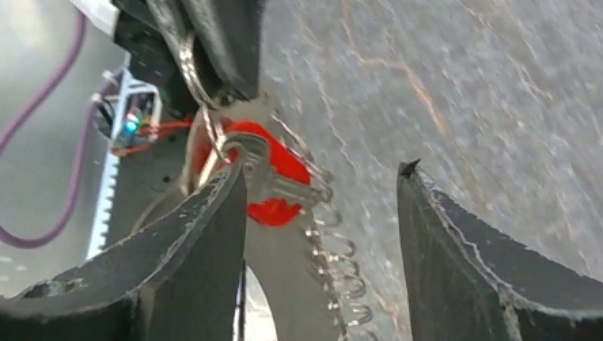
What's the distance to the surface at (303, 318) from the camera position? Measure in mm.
190 millimetres or so.
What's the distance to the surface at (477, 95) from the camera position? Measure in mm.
501 millimetres or so.
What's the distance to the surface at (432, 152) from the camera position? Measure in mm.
483 millimetres or so.
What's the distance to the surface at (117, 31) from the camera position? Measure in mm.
426 millimetres or so.
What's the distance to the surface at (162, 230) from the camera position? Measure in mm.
102 millimetres or so.
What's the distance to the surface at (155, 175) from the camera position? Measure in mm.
512 millimetres or so.
